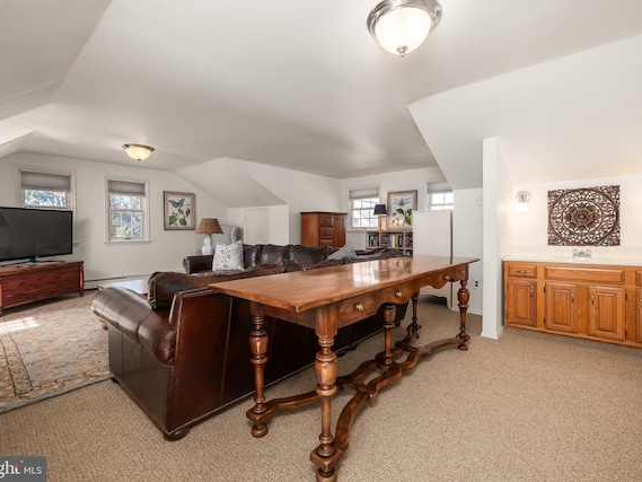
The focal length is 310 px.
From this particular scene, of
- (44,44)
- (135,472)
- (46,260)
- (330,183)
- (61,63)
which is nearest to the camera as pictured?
(135,472)

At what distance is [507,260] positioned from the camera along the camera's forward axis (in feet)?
11.0

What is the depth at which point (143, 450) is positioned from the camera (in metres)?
1.59

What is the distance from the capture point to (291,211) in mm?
6720

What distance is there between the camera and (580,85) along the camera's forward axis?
2.42 m

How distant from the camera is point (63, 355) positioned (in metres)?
2.83

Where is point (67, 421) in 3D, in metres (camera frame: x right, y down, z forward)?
(-1.50, 1.07, 1.86)

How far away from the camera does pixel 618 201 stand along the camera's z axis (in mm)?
3242

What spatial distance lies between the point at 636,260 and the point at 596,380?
1.60 meters

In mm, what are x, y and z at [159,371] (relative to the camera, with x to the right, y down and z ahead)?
(-879, 713, 1693)

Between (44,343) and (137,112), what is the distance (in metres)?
2.57

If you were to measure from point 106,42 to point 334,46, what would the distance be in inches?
62.8

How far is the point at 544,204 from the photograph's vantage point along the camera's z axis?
368cm

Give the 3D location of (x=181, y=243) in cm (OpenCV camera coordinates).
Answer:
(-318, 5, 706)

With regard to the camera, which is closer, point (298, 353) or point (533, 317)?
point (298, 353)

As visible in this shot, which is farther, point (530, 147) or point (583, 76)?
point (530, 147)

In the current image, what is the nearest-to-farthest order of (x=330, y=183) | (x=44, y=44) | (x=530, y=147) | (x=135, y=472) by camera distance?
1. (x=135, y=472)
2. (x=44, y=44)
3. (x=530, y=147)
4. (x=330, y=183)

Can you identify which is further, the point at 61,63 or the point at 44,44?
the point at 61,63

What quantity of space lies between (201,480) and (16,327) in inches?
146

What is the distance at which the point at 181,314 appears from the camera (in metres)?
1.62

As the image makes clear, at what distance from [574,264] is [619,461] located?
2085mm

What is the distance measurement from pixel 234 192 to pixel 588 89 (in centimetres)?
608

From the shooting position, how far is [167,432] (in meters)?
1.64
